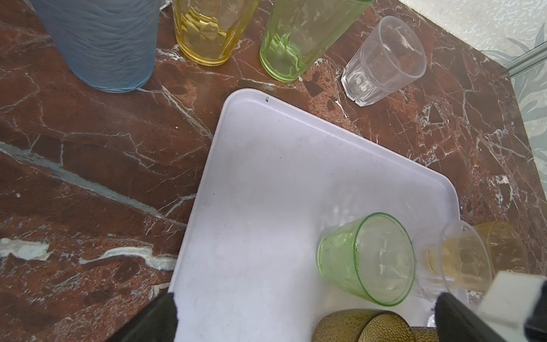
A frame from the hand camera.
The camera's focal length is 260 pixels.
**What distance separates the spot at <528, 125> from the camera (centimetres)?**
62.8 centimetres.

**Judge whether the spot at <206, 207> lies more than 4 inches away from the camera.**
Yes.

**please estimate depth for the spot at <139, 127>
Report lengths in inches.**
10.0 inches.

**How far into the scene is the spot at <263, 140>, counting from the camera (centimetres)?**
29.3 centimetres.

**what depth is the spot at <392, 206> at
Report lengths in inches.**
13.5 inches.

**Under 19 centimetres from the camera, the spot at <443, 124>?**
No.

